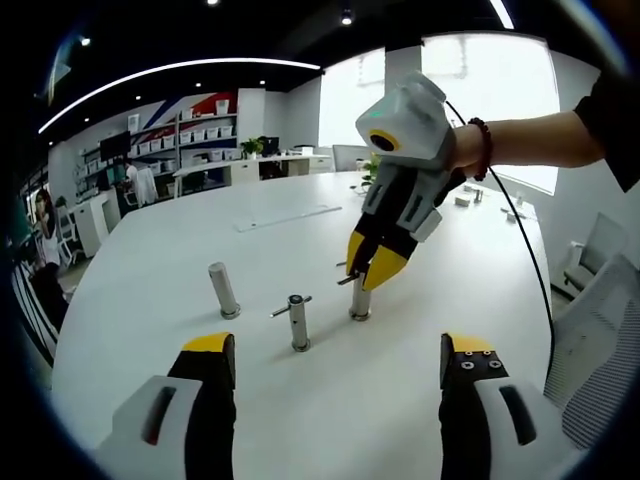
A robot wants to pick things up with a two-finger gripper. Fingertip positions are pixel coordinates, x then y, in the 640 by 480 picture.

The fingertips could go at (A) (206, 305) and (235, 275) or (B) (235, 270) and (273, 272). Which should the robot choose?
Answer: A

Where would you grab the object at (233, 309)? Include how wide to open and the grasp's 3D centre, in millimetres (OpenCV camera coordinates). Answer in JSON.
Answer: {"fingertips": [[206, 295], [239, 285]], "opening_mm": 41, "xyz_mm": [-121, 52, 208]}

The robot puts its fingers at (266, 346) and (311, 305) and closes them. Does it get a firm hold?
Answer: Yes

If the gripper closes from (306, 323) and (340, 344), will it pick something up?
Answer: No

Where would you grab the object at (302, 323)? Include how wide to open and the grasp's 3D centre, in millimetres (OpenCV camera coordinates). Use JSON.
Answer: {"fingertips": [[281, 316], [313, 335]], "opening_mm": 37, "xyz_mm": [-31, 73, 175]}

